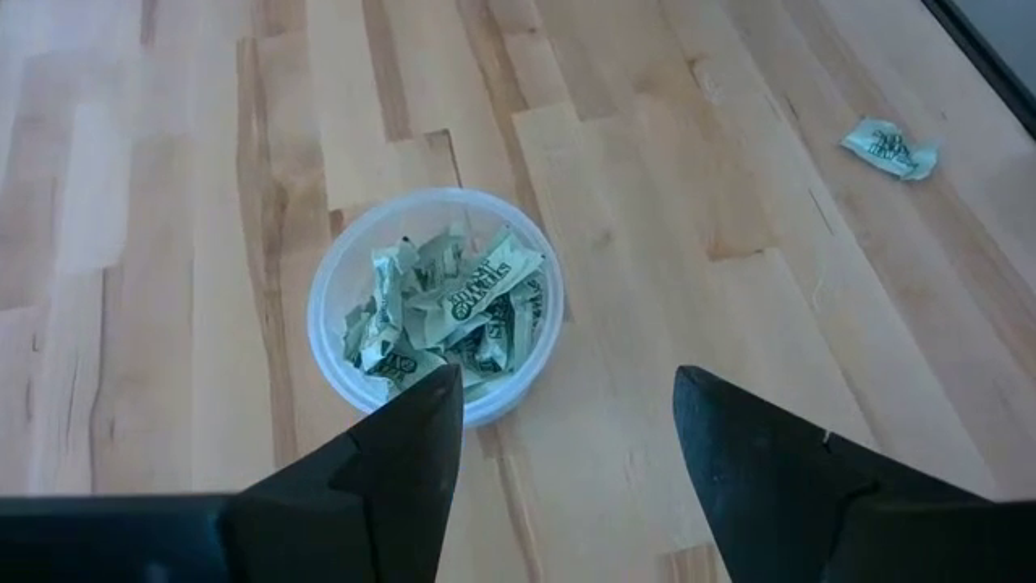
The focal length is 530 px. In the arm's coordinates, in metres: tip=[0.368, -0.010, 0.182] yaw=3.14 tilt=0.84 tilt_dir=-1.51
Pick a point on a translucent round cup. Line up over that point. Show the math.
Translucent round cup: at (415, 216)
Going straight down, the gripper lands at: (568, 496)
Offset right in the picture ≈ -0.065 m
Offset up in the picture ≈ 0.109 m
Picture right, in the arm's axes = (cos(yaw), sin(yaw)) = (cos(3.14), sin(3.14)) = (-1.000, 0.002)
Picture up, in the arm's axes = (-sin(yaw), cos(yaw)) = (-0.002, -1.000)
Move = offset right × picture right + offset up × picture up = -0.065 × (-1.000, 0.002) + 0.109 × (-0.002, -1.000) = (0.065, -0.109) m
Target = tip + move = (0.368, -0.010) + (0.065, -0.109) = (0.433, -0.119) m
Distance to move = √(0.065² + (-0.109)²) = 0.127 m
Lined up before moving (within 0.02 m)? 0.127 ≥ 0.02, so no
